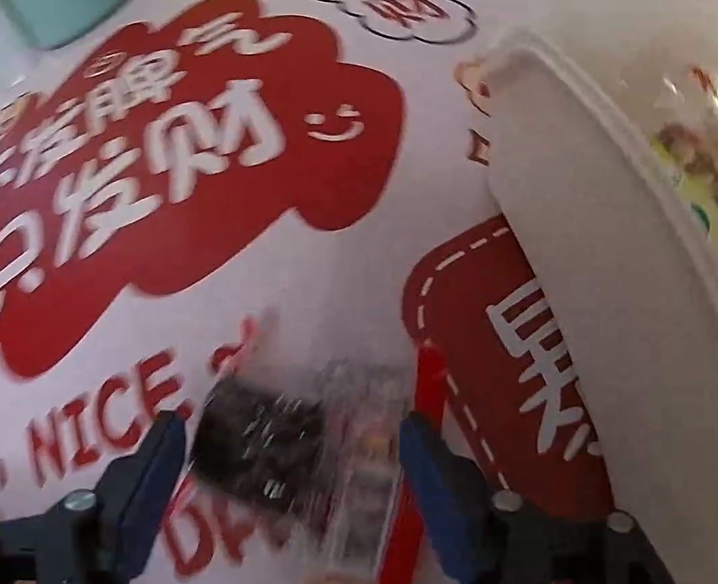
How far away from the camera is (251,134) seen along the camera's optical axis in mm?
191

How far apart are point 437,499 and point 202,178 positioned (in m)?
0.17

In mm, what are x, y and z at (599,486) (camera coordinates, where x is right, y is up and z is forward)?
(88, -65, 117)

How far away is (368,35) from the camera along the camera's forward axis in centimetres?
21.6

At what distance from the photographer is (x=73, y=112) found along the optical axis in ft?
0.75

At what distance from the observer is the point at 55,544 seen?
0.05 meters

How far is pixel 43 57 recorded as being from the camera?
0.29m

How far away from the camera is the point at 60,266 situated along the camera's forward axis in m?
0.17

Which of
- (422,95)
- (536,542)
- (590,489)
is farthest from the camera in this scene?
(422,95)

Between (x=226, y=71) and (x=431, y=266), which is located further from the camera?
(x=226, y=71)

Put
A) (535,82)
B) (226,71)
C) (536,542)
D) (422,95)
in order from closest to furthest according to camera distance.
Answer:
(536,542) → (535,82) → (422,95) → (226,71)

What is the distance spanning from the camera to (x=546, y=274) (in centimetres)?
13.5

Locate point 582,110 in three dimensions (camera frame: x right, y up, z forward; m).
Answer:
(0.051, 0.039, 0.076)

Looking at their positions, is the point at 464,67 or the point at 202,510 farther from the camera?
the point at 464,67

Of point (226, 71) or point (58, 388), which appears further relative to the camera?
point (226, 71)

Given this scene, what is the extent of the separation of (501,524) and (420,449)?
1.28 inches

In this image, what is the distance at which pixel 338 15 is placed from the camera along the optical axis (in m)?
0.23

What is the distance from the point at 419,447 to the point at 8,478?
0.19 m

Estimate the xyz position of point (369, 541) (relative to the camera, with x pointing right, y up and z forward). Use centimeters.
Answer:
(0.6, -7.9, 11.7)

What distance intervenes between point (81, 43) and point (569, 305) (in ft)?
1.43

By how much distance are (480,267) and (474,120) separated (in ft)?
0.25

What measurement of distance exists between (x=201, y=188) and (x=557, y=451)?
184 mm

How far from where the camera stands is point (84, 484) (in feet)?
0.42
